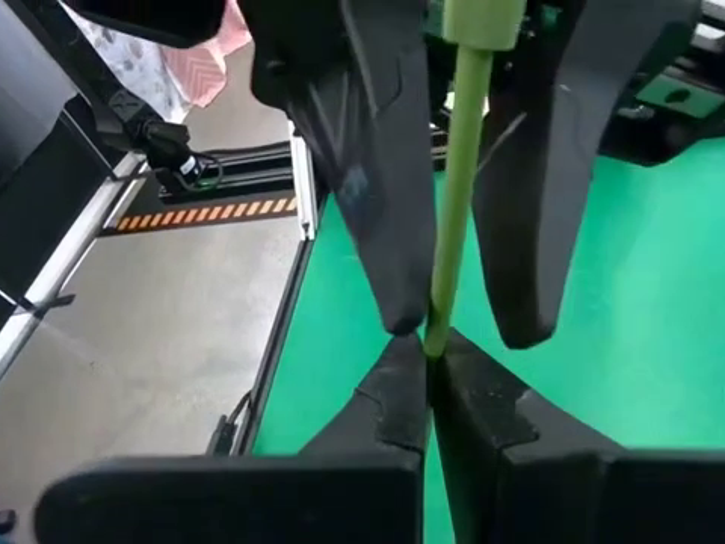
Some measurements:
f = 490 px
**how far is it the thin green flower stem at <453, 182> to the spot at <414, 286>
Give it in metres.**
approximately 0.02m

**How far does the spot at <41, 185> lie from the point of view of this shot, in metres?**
approximately 2.54m

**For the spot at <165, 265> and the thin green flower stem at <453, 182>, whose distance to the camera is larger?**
the spot at <165, 265>

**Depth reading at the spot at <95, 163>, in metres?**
approximately 2.92m

